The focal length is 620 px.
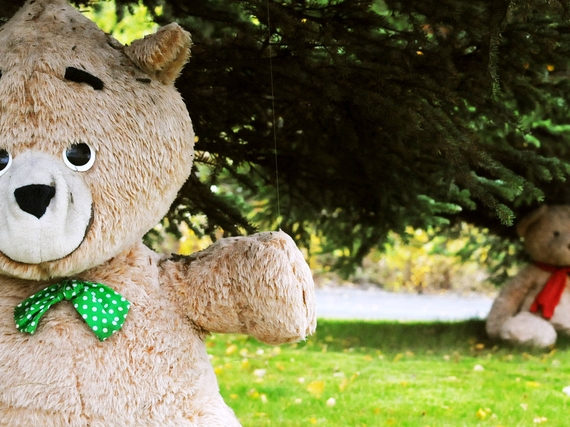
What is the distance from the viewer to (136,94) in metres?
1.86

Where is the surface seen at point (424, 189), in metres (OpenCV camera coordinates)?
(0.81, -0.14, 3.60)

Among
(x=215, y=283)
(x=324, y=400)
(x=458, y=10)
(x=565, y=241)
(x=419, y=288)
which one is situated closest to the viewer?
(x=215, y=283)

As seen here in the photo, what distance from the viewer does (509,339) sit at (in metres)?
6.88

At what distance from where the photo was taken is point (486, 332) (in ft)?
25.8

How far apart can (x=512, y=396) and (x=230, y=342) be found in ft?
11.6

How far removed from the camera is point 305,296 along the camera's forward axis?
178cm

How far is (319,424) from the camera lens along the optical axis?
393cm

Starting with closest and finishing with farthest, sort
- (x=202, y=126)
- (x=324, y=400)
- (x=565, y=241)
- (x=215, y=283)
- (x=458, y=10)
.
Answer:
(x=215, y=283), (x=458, y=10), (x=202, y=126), (x=324, y=400), (x=565, y=241)

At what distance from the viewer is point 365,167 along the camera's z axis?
3.24 metres

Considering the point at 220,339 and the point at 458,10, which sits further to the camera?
the point at 220,339

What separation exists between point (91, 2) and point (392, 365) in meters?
4.32

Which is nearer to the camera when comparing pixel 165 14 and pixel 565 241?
pixel 165 14

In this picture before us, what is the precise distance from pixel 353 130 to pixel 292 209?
142 cm

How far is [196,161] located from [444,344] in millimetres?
5048

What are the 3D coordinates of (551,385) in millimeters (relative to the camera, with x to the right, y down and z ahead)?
(2264, 1461, 5205)

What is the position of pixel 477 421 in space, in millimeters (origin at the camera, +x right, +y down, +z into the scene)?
(1286, 1396, 4107)

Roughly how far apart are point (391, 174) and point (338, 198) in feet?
1.59

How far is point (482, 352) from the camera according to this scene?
6944 mm

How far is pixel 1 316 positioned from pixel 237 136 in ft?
5.50

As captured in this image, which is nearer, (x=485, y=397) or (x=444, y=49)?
(x=444, y=49)

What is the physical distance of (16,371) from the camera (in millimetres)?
1786

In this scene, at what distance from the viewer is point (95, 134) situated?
5.83 feet
